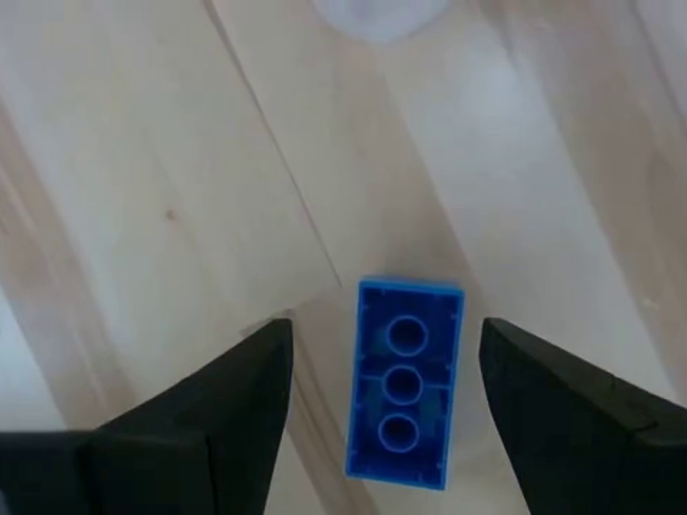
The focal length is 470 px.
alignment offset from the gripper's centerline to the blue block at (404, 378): 0.7 centimeters to the right, 3.0 centimeters down
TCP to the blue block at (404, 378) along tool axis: 2.7 centimeters
